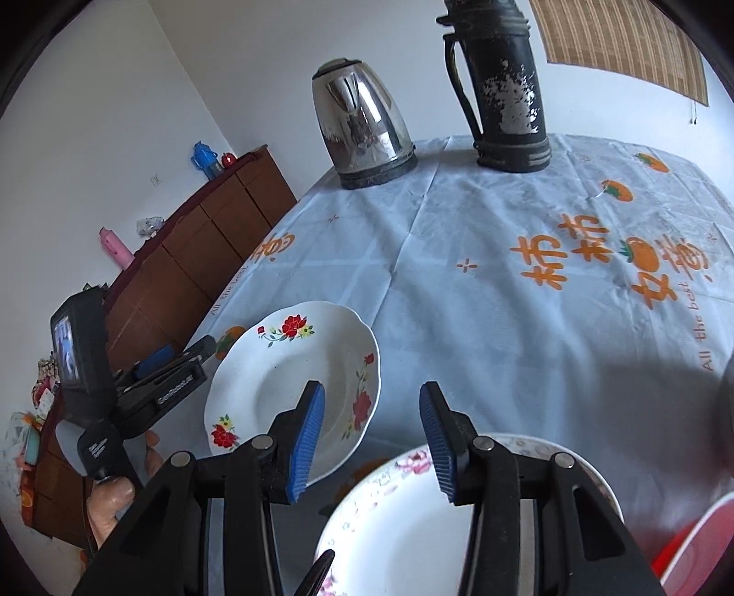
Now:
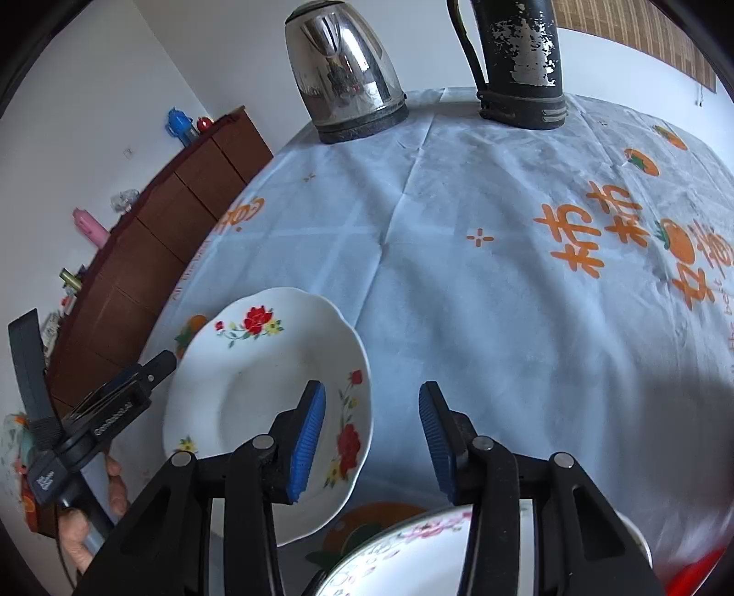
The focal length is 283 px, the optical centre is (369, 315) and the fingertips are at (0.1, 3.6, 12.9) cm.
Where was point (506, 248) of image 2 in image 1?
[486, 272]
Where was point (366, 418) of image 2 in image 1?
[375, 384]
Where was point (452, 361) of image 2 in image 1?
[440, 352]
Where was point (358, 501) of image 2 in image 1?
[366, 458]
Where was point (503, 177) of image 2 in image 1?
[489, 217]
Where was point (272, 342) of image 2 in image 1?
[304, 343]
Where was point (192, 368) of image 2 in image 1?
[234, 363]
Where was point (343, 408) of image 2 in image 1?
[359, 382]
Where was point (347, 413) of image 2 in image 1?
[361, 385]
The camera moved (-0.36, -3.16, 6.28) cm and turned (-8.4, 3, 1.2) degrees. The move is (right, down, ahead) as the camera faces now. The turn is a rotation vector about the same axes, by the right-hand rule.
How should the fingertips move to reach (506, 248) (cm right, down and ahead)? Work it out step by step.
In image 1: (486, 272)
Lens distortion: too large to triangulate
Estimated depth ~ 18.9 cm
Right of the camera ~ 10.2 cm
Down from the camera ~ -5.0 cm
From the fingertips = (right, down, depth) - fingertips = (10.2, -5.0, 18.9) - (0.1, 3.6, 12.9) = (10.1, -8.6, 6.0) cm
Between the fingers? no
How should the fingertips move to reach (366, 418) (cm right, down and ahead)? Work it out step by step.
In image 1: (375, 384)
Lens distortion: small
Without the rotation = (375, 384) rotated by (8.4, -3, -1.2) degrees = (361, 341)
Disparity in y = 341 - 418 = -77 px
Pixels from centre = 341 - 315 = 26 px
Depth = (focal length * move down - pixels from centre * move ahead) / disparity = (283 * (-3.16) - 26 * 6.28) / (-77) = (-894.28 - 163.28) / (-77) = -1057.56 / (-77) = 13.7 cm
Right of the camera ~ -0.1 cm
Down from the camera ~ 5.3 cm
From the fingertips = (right, down, depth) - fingertips = (-0.1, 5.3, 13.7) - (0.1, 3.6, 12.9) = (-0.2, 1.7, 0.8) cm
Between the fingers? maybe
